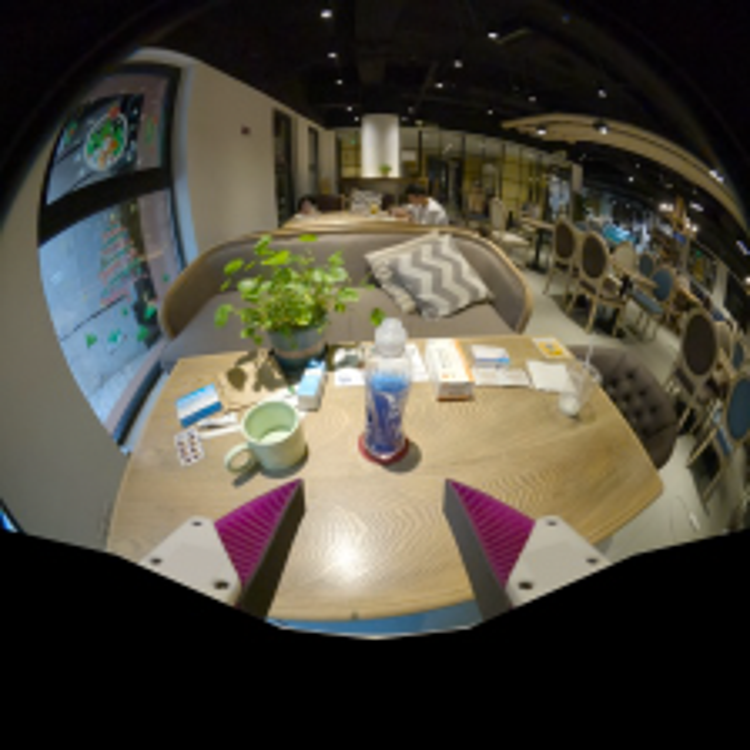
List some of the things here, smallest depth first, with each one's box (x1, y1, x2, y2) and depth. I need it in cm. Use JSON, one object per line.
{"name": "clear plastic bottle", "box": [365, 318, 412, 462], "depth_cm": 36.9}
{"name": "white pill blister pack", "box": [174, 429, 204, 465], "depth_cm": 48.1}
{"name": "clear drinking glass", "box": [559, 358, 603, 415], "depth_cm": 50.0}
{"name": "green mug", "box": [224, 402, 305, 472], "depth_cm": 51.4}
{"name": "blue and white box", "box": [177, 385, 221, 425], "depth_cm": 54.7}
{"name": "potted green plant", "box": [214, 234, 358, 368], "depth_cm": 54.9}
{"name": "blue and white box", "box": [295, 358, 325, 412], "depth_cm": 57.2}
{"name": "orange and white box", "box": [425, 338, 475, 402], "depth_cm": 59.0}
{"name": "gray sofa", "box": [161, 224, 532, 372], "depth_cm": 127.3}
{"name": "gray chevron pillow", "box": [388, 238, 492, 318], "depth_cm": 134.0}
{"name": "wooden chair", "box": [566, 231, 626, 335], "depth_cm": 207.4}
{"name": "wooden chair", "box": [542, 218, 583, 295], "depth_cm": 236.0}

